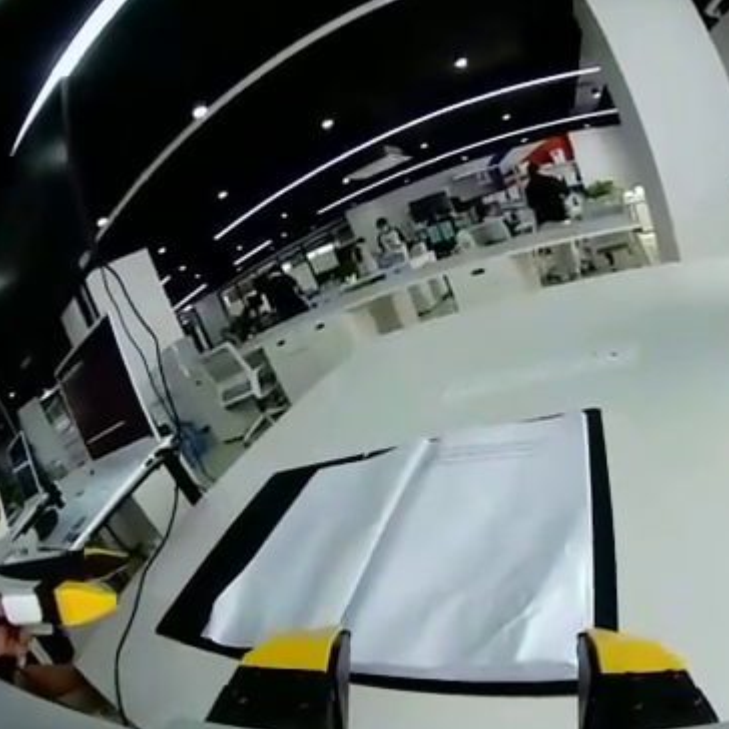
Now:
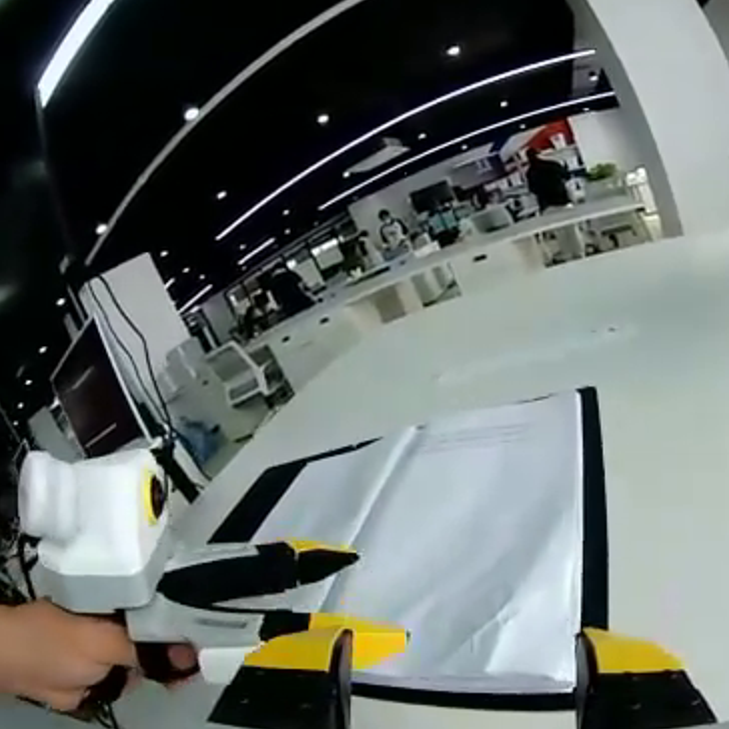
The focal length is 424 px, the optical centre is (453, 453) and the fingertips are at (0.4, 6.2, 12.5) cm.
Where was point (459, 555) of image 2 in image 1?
[481, 559]
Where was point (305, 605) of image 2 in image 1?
[330, 604]
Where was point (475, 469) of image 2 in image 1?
[490, 481]
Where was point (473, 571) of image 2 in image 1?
[496, 573]
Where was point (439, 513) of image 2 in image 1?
[459, 521]
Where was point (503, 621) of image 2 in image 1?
[529, 617]
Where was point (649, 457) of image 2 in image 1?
[652, 475]
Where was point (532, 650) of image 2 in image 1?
[555, 641]
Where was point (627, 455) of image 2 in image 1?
[631, 472]
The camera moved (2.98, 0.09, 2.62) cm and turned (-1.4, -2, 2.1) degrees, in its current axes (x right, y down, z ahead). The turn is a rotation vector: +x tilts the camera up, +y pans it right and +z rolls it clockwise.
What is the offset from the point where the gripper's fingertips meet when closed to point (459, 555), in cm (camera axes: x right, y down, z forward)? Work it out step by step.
Match in image 1: (481, 559)
Lens distortion: small
Corrected for the turn = (481, 559) rotated by (1.4, 2, -2.1) degrees = (499, 547)
Parallax in x = 499 - 459 = 40 px
Pixels from centre = 499 - 453 = 46 px
Depth = (focal length * move right - pixels from centre * move ahead) / parallax = (424 * 2.98 - 46 * 2.62) / 40 = (1263.52 - 120.52) / 40 = 1143 / 40 = 28.6 cm
Right of the camera = (x - centre x) * depth / focal length = (459 - 453) * 28.6 / 424 = 0.4 cm
Down from the camera = (y - centre y) * depth / focal length = (555 - 453) * 28.6 / 424 = 6.9 cm
From the fingertips = (right, down, depth) - fingertips = (0.4, 6.9, 28.6) - (0.4, 6.2, 12.5) = (0.0, 0.7, 16.1) cm
Between the fingers? no
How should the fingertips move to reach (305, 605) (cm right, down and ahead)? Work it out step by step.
Match in image 1: (330, 604)
Lens distortion: too large to triangulate
Depth ≈ 29.6 cm
Right of the camera ≈ -11.3 cm
Down from the camera ≈ 11.7 cm
From the fingertips = (right, down, depth) - fingertips = (-11.3, 11.7, 29.6) - (0.4, 6.2, 12.5) = (-11.7, 5.5, 17.1) cm
Between the fingers? no
